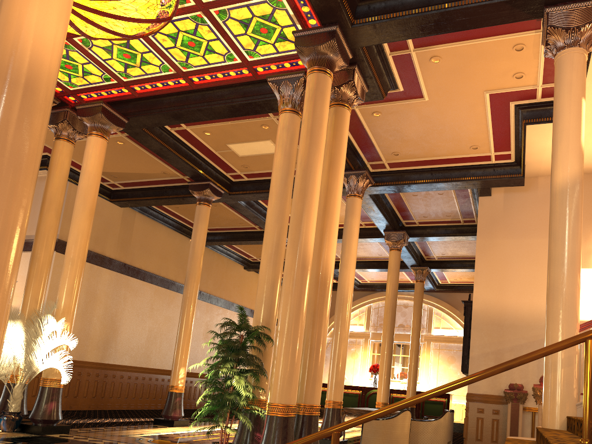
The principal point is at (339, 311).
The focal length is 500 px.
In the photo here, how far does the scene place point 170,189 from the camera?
1370 cm

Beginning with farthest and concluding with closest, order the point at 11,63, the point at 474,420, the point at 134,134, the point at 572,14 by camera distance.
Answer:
the point at 474,420 → the point at 134,134 → the point at 572,14 → the point at 11,63

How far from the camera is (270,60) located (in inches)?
312

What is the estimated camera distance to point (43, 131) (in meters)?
2.86

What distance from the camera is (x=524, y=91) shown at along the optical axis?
26.9 feet

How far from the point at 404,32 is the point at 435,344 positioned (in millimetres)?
17117

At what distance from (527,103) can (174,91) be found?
6.15 meters

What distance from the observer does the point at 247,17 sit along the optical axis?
278 inches

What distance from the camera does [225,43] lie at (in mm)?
7635

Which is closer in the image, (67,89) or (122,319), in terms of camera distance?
(67,89)

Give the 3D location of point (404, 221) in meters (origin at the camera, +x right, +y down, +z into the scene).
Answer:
(1.98, -2.65, 14.74)

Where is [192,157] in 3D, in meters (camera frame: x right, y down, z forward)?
(-3.32, -3.53, 11.51)

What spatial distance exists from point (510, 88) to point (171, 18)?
5.29m

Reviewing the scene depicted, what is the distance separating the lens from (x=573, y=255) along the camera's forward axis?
558cm

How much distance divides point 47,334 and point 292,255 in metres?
4.69

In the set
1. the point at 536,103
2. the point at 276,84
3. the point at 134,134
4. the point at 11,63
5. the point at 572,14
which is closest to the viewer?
the point at 11,63

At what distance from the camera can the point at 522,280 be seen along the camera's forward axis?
36.5 feet

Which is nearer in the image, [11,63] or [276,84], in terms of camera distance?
[11,63]

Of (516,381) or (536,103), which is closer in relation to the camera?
(536,103)

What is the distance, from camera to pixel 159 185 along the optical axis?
13.6 meters

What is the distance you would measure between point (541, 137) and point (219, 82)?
6140mm

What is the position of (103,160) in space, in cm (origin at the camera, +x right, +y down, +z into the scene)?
(-434, -280, 930)

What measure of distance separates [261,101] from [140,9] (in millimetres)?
2426
